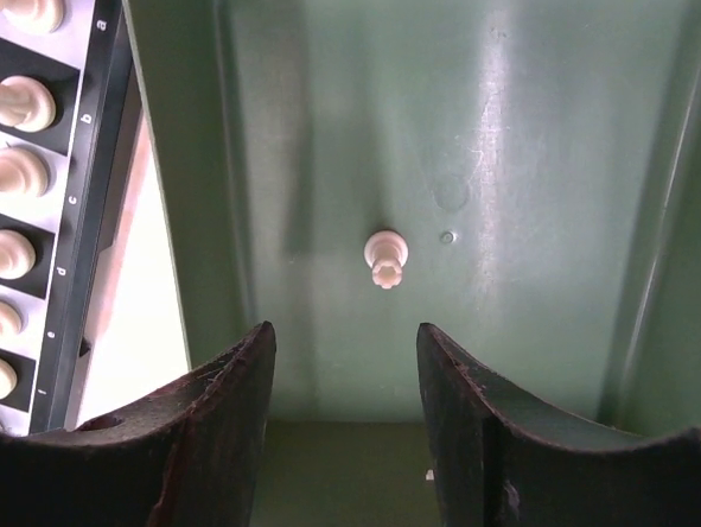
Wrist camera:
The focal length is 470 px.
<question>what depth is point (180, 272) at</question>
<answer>5.6 inches.</answer>
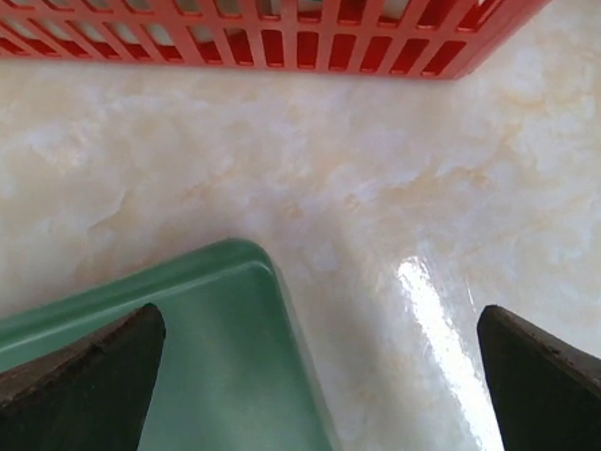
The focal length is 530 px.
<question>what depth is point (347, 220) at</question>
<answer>10.1 inches.</answer>
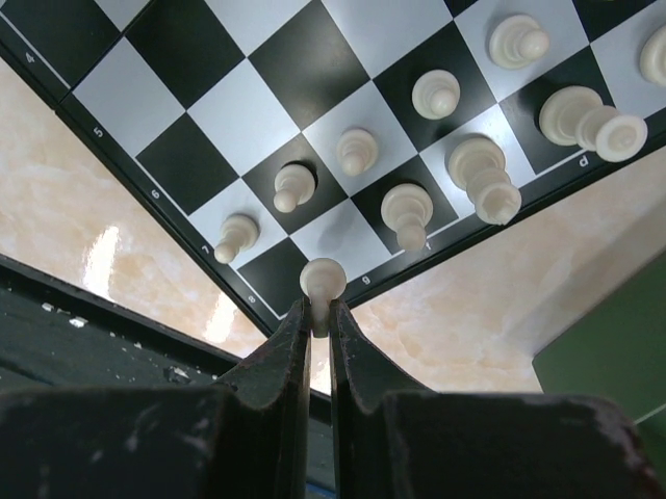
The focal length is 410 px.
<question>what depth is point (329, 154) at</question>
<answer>6.1 inches.</answer>
